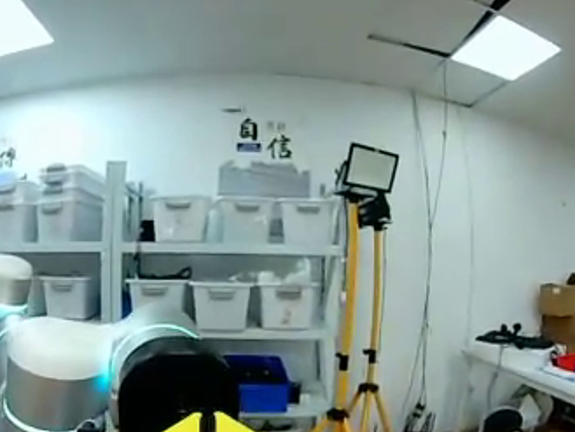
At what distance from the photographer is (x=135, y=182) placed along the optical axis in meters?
2.272

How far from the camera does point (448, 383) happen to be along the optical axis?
2.432 meters

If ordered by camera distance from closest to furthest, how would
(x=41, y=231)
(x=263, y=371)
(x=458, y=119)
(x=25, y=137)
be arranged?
(x=41, y=231)
(x=263, y=371)
(x=25, y=137)
(x=458, y=119)

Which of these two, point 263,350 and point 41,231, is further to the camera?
point 263,350

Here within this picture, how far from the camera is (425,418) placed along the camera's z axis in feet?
7.633

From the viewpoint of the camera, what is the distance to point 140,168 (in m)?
2.294

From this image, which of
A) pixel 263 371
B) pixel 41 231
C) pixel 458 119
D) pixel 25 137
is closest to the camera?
pixel 41 231

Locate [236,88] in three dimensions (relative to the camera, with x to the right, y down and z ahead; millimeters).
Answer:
(-320, -908, 2490)

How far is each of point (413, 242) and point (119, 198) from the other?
6.315 ft

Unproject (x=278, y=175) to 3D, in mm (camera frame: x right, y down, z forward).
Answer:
(-53, -265, 2428)

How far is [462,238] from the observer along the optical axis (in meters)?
2.620

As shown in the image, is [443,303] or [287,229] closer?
[287,229]

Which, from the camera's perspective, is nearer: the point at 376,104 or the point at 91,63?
the point at 91,63

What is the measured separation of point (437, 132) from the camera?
8.922 feet

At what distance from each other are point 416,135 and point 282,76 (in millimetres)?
1079

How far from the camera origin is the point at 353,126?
2.588 meters

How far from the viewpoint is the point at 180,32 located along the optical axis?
1.980 metres

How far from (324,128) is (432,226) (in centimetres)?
103.6

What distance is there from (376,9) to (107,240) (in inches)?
75.33

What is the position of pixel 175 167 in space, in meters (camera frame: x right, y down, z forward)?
(-0.717, -0.335, 2.333)

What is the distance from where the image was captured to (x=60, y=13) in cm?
155.6

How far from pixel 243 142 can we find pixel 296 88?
579mm

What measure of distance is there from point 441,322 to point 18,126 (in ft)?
11.393
